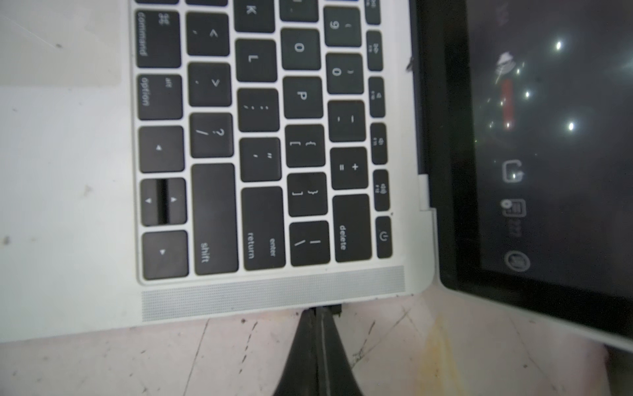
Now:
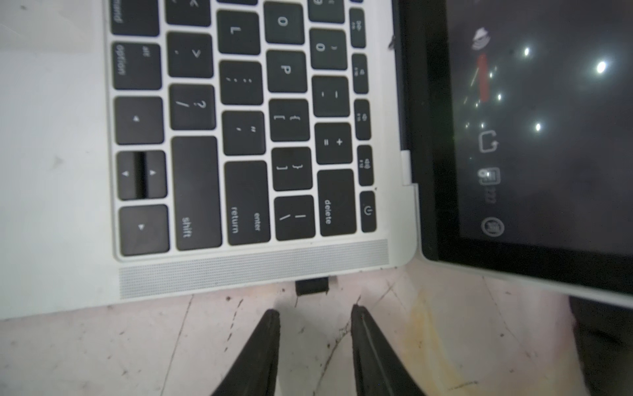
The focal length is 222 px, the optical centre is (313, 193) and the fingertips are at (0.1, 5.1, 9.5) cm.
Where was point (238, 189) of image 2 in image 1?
[254, 215]
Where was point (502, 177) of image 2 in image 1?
[528, 208]
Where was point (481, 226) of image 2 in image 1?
[505, 259]
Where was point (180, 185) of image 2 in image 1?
[199, 212]
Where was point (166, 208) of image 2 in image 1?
[186, 233]
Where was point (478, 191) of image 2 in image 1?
[502, 222]
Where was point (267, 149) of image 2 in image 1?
[283, 175]
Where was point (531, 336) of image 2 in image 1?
[558, 368]
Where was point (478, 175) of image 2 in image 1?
[501, 205]
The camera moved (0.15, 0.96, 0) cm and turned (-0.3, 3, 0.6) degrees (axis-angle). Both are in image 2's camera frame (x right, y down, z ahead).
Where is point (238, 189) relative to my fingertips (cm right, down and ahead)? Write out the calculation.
In image 1: (254, 215)
Lens distortion: small
Corrected for the turn = (254, 215) rotated by (0.3, -3, -0.6) degrees = (242, 215)
Parallax in y = 215 - 189 = 26 px
Pixels from centre = 215 - 193 = 22 px
Depth = (focal length * move down - pixels from centre * move ahead) / parallax = (222 * 0.96 - 22 * 0) / 26 = (213.12 - 0) / 26 = 213.12 / 26 = 8.2 cm
Right of the camera = (x - centre x) * depth / focal length = (238 - 313) * 8.2 / 222 = -2.8 cm
Down from the camera = (y - centre y) * depth / focal length = (189 - 193) * 8.2 / 222 = -0.1 cm
From the fingertips = (right, down, depth) - fingertips = (-2.8, -0.1, 8.2) - (0.1, 5.1, 9.5) = (-2.9, -5.2, -1.3) cm
If I closed now, would that point be between the fingertips? no
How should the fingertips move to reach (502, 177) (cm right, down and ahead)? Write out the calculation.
In image 1: (528, 208)
Lens distortion: small
Corrected for the turn = (528, 208) rotated by (0.3, -3, -0.6) degrees = (507, 204)
Parallax in y = 204 - 177 = 27 px
Pixels from centre = 204 - 193 = 11 px
Depth = (focal length * move down - pixels from centre * move ahead) / parallax = (222 * 0.96 - 11 * 0) / 27 = (213.12 - 0) / 27 = 213.12 / 27 = 7.9 cm
Right of the camera = (x - centre x) * depth / focal length = (502 - 313) * 7.9 / 222 = 6.7 cm
Down from the camera = (y - centre y) * depth / focal length = (177 - 193) * 7.9 / 222 = -0.6 cm
From the fingertips = (right, down, depth) - fingertips = (6.7, -0.6, 7.9) - (0.1, 5.1, 9.5) = (6.6, -5.7, -1.6) cm
If I closed now, would that point be between the fingertips? no
